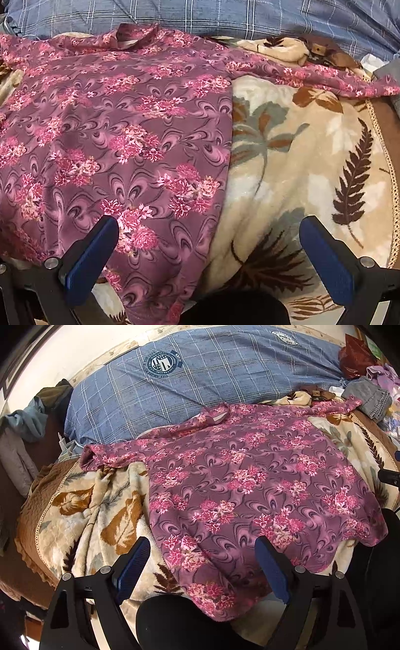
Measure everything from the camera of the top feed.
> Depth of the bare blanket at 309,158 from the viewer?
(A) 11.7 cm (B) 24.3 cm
B
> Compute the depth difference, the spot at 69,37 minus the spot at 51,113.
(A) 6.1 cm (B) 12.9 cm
B
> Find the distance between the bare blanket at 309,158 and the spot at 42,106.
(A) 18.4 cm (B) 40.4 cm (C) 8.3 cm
B
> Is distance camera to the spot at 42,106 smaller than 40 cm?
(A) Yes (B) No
A
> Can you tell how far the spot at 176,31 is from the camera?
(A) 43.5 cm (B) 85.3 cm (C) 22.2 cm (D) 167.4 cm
A
